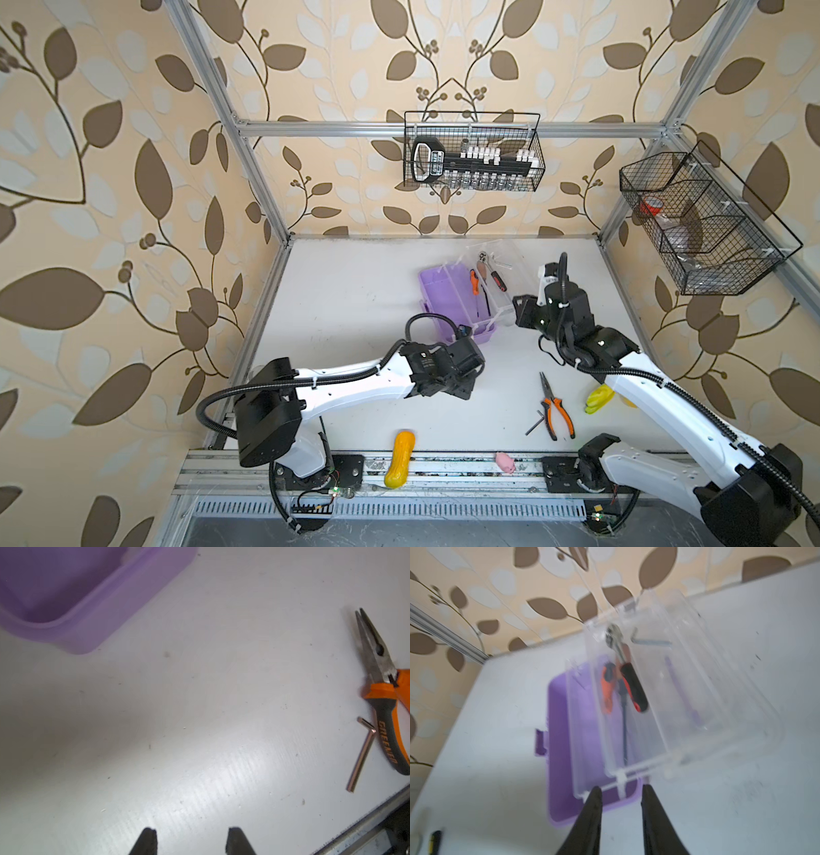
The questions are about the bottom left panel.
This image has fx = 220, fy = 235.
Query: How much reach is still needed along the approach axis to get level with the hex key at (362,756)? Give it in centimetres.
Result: 12.4
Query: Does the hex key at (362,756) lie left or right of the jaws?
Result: right
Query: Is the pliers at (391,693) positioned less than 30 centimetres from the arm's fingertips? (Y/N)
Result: Y
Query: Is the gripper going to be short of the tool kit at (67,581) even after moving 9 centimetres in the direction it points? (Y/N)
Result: Y
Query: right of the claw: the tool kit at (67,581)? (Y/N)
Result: N
